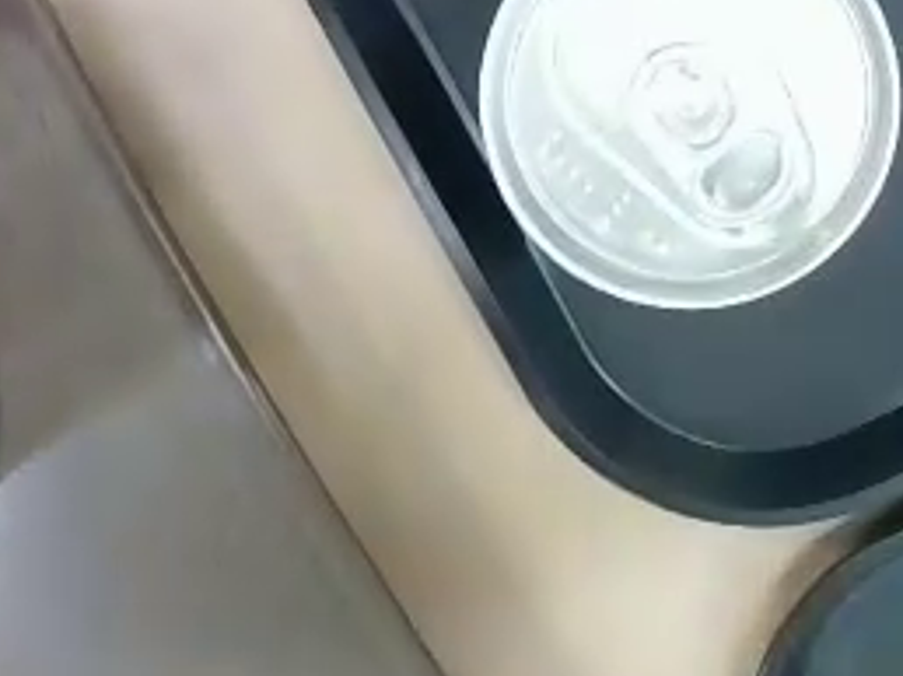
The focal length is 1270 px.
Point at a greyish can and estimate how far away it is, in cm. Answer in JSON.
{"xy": [691, 103], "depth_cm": 14.8}
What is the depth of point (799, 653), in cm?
30.4
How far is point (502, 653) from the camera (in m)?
0.311
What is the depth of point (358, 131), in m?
0.266
